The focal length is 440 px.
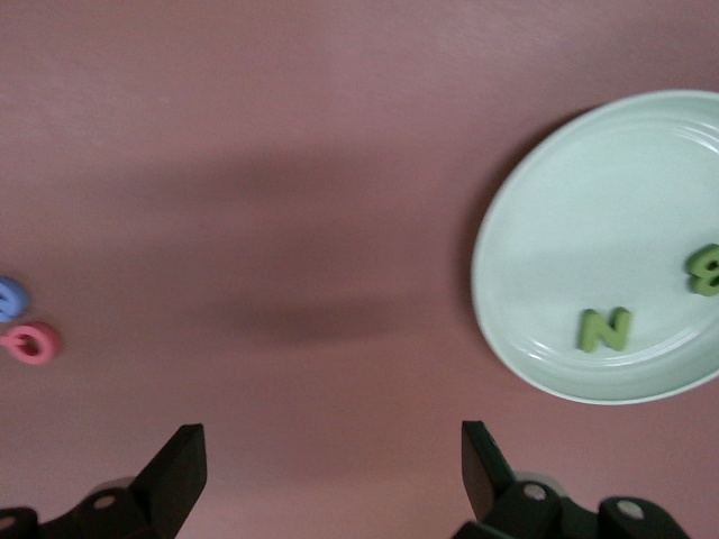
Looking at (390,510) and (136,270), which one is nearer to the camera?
(136,270)

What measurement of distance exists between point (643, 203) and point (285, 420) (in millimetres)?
290

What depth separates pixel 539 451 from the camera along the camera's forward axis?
337 mm

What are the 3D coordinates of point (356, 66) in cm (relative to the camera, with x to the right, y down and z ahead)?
(-0.3, -11.7, 24.8)

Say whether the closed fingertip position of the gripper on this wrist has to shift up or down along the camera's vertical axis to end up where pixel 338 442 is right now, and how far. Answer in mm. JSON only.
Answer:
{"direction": "down", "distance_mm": 76}

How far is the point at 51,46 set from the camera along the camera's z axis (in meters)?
0.25

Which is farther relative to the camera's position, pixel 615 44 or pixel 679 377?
pixel 679 377

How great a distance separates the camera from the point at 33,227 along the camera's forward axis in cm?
29.0

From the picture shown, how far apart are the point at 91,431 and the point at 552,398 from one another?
1.190ft

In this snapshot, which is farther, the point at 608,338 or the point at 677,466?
the point at 677,466

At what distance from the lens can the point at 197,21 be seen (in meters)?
0.24

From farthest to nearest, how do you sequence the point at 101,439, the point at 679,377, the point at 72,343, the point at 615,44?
the point at 101,439
the point at 72,343
the point at 679,377
the point at 615,44

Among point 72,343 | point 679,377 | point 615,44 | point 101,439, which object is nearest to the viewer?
point 615,44

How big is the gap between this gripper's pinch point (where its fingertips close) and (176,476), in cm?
5.8

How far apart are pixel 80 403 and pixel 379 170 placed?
0.29m

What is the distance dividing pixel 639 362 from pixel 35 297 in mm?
426

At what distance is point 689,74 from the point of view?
243 millimetres

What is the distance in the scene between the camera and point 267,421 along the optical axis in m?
0.34

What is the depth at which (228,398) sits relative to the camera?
1.088 ft

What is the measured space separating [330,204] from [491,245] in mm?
103

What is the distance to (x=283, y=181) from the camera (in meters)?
0.27

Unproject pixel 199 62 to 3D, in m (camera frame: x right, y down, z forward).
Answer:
(-0.094, -0.121, 0.250)

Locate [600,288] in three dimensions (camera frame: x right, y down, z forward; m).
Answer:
(0.157, 0.011, 0.285)

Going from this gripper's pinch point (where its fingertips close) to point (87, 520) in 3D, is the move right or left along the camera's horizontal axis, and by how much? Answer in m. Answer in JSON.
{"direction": "left", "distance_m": 0.051}

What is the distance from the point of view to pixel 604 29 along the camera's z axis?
0.778 feet

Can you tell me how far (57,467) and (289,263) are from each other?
0.28m

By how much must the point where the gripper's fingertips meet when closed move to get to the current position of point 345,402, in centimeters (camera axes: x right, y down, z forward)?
(-0.2, 4.0, 16.5)
